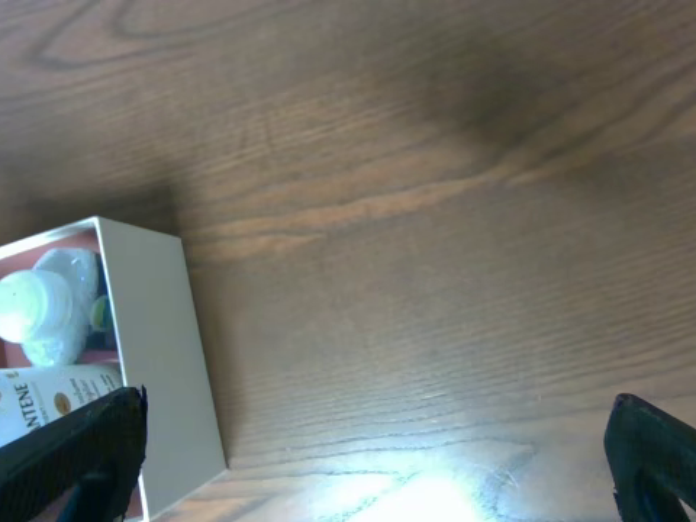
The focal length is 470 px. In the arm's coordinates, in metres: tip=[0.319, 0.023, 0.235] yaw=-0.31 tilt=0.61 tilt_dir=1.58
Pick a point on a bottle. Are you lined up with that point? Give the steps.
Bottle: at (32, 306)
Going straight down, the gripper lands at: (449, 359)
Error right in the image ~ -0.221 m
Error up in the image ~ 0.031 m
Image right, in the arm's axes = (cos(yaw), sin(yaw)) = (cos(-0.31), sin(-0.31)) = (0.952, -0.305)
Image up, in the arm's axes = (-sin(yaw), cos(yaw)) = (0.305, 0.952)
Move = error right * image right + error up * image up = -0.221 * (0.952, -0.305) + 0.031 * (0.305, 0.952) = (-0.201, 0.097) m
Goal = tip + move = (0.319, 0.023) + (-0.201, 0.097) = (0.118, 0.120) m
Length of the move = sqrt((-0.201)**2 + 0.097**2) = 0.223 m
Lined up (within 0.02 m)? 0.223 >= 0.02, so no
